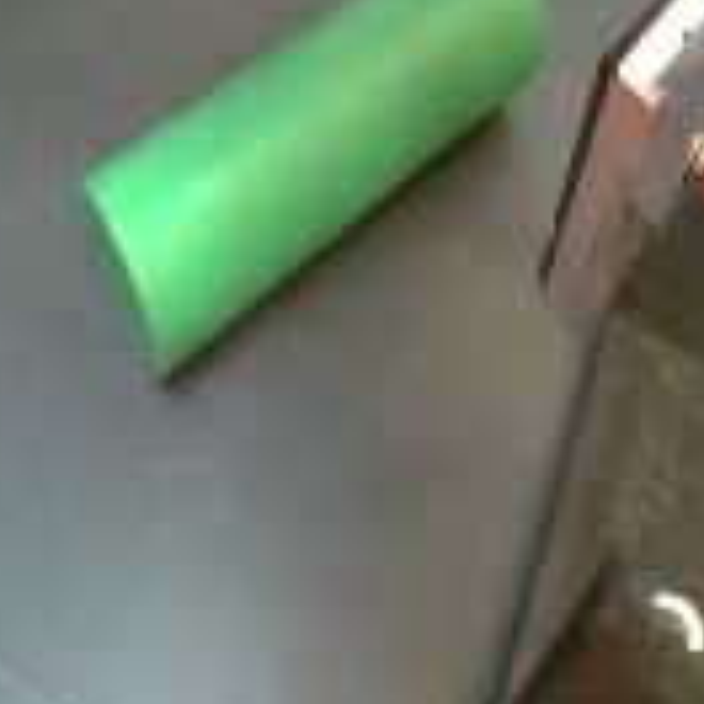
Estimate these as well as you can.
Measured from the camera, the spot at pixel column 8, row 584 is 6.0 inches away.
Measured from the camera, the spot at pixel column 242, row 637 is 5.9 inches away.
Measured from the camera, the spot at pixel column 130, row 541 is 6.1 inches away.
Measured from the camera, the spot at pixel column 440, row 253 is 7.2 inches away.
Measured from the camera, the spot at pixel column 125, row 34 is 8.0 inches away.
Measured from the camera, the spot at pixel column 258, row 328 is 6.9 inches away.
From the spot at pixel column 242, row 637 to the spot at pixel column 130, row 541 it is 1.0 inches.
